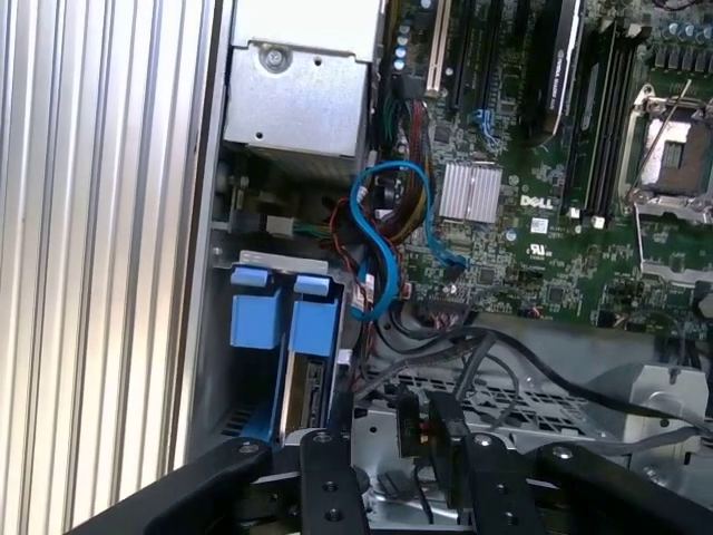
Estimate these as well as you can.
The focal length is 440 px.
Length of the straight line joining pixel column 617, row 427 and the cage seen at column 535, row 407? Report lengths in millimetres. 57 mm
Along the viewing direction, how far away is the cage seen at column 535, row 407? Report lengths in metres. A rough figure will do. 0.33 m
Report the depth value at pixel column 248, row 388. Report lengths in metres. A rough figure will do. 0.34 m
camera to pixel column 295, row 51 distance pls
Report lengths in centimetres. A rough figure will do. 20 cm
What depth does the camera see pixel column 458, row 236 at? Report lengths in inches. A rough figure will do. 14 in
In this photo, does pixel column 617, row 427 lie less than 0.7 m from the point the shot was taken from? yes
